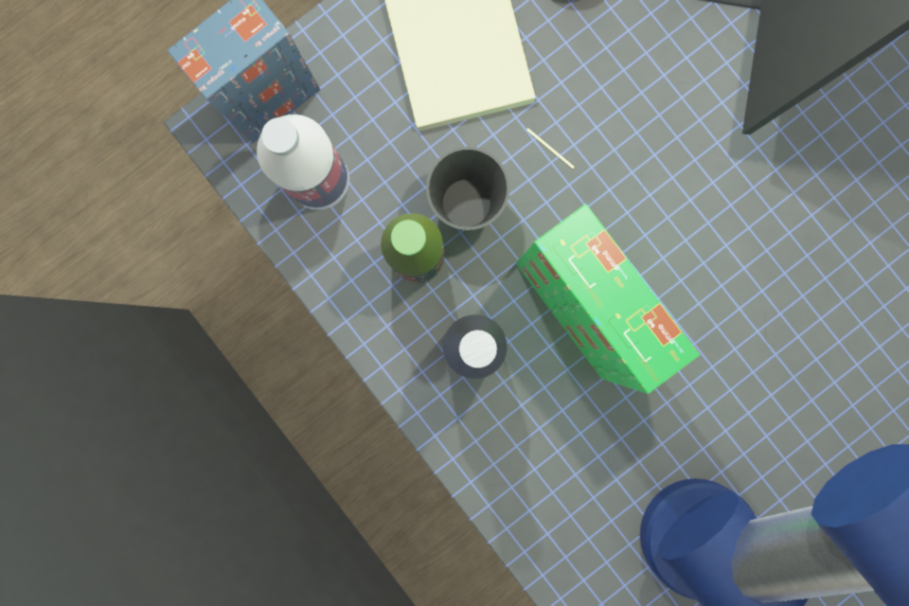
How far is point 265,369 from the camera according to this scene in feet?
5.738

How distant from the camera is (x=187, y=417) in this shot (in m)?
1.306

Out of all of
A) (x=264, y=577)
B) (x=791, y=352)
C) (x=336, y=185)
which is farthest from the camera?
(x=264, y=577)

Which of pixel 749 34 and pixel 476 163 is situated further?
pixel 749 34

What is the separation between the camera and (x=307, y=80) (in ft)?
2.773

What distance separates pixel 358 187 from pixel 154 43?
1.137 m

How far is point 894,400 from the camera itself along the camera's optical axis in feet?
2.893

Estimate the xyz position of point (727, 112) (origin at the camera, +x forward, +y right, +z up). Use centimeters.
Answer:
(89.3, 30.5, 21.3)

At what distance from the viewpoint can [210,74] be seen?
72.1 cm

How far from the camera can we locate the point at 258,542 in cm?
121.4

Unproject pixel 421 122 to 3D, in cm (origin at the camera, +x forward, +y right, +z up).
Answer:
(87.1, -3.6, 19.6)

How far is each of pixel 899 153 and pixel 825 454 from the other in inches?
13.53

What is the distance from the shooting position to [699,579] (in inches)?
28.64

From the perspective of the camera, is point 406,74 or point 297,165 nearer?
point 297,165

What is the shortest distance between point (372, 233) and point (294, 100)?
16.5 cm

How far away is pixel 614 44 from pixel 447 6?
0.192 metres

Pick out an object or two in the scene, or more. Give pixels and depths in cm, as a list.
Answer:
- bottle (302, 161): 72.4 cm

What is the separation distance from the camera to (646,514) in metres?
0.865
